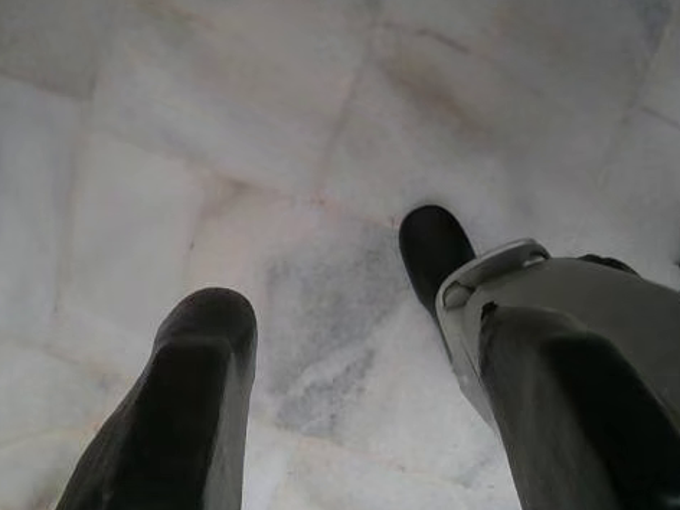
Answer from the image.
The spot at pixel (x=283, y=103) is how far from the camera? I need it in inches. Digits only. 25.4
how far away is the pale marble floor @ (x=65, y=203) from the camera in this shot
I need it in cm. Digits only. 67.1
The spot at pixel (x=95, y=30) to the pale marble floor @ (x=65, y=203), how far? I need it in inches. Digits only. 7.8
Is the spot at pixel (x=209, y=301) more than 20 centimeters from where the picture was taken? No.
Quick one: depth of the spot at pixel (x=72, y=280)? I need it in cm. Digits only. 67.6
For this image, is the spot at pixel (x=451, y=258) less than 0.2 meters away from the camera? No.
